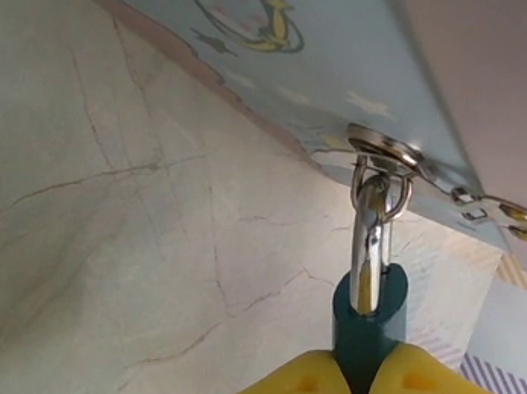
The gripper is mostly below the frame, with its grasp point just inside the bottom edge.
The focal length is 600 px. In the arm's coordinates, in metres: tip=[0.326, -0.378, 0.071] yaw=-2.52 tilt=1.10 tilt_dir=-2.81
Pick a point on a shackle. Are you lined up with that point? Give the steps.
Shackle: pixel (370, 228)
Spot straight below the gripper: (122, 270)
Offset right in the picture ≈ 0.015 m
Offset up in the picture ≈ 0.019 m
Picture right, in the arm's axes = (cos(yaw), sin(yaw)) = (cos(-2.52), sin(-2.52)) = (-0.813, -0.582)
Picture up, in the arm's axes = (-sin(yaw), cos(yaw)) = (0.582, -0.813)
Move = offset right × picture right + offset up × picture up = 0.015 × (-0.813, -0.582) + 0.019 × (0.582, -0.813) = (-0.001, -0.024) m
Target = tip + move = (0.326, -0.378) + (-0.001, -0.024) = (0.325, -0.402) m
Length of the move = √((-0.001)² + (-0.024)²) = 0.024 m
Lined up (within 0.02 m)? 0.024 ≥ 0.02, so no
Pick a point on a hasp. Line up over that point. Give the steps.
Hasp: pixel (387, 152)
Spot straight below the gripper: (122, 270)
Offset right in the picture ≈ 0.028 m
Offset up in the picture ≈ 0.024 m
Picture right, in the arm's axes = (cos(yaw), sin(yaw)) = (cos(-2.52), sin(-2.52)) = (-0.813, -0.582)
Picture up, in the arm's axes = (-sin(yaw), cos(yaw)) = (0.582, -0.813)
Move = offset right × picture right + offset up × picture up = 0.028 × (-0.813, -0.582) + 0.024 × (0.582, -0.813) = (-0.009, -0.036) m
Target = tip + move = (0.326, -0.378) + (-0.009, -0.036) = (0.317, -0.414) m
Length of the move = √((-0.009)² + (-0.036)²) = 0.037 m
Lined up to begin with (within 0.02 m)? 0.037 ≥ 0.02, so no
